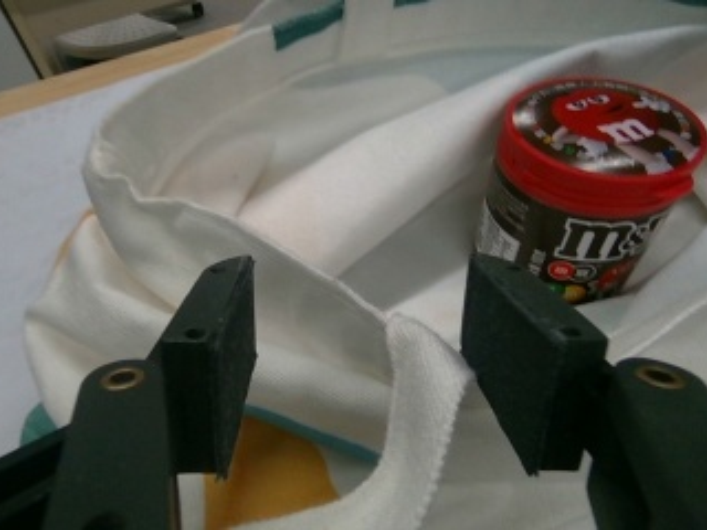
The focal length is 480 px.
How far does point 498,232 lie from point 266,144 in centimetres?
10.6

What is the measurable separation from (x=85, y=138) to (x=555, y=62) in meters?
0.286

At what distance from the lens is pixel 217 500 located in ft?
0.506

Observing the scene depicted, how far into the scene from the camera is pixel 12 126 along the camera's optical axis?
0.323 m

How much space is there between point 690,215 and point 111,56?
1812 mm

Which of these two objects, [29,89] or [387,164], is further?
[29,89]

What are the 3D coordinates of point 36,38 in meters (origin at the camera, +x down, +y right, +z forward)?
(-0.567, -0.791, 1.116)

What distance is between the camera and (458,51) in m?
0.221

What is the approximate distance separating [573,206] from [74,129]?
1.046ft

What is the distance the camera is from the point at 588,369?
0.070 metres

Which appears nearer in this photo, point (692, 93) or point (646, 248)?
point (646, 248)

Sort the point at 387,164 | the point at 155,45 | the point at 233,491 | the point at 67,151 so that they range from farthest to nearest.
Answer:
the point at 155,45, the point at 67,151, the point at 387,164, the point at 233,491

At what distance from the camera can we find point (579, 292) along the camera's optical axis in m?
0.194

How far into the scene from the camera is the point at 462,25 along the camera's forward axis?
0.707ft

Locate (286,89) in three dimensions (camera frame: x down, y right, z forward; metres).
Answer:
(-0.077, -0.030, 0.207)

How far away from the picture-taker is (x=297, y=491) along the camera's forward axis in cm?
15.6

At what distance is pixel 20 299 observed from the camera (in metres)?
0.220

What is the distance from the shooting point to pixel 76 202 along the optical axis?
0.871 ft

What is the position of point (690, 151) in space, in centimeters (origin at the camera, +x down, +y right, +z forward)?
(-3.6, 10.7, 16.1)

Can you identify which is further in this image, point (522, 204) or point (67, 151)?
point (67, 151)

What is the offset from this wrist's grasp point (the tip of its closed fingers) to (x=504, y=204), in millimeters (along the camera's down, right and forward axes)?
(-29, 56, 73)

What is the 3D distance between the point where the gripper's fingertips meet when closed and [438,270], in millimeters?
121

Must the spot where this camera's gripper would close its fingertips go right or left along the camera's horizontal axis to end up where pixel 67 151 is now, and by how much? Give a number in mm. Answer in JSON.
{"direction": "left", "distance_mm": 190}

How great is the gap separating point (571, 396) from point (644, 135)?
0.129m

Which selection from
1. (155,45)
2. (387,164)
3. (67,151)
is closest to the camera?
(387,164)

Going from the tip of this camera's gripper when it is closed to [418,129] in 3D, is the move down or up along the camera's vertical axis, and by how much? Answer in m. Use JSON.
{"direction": "up", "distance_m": 0.064}
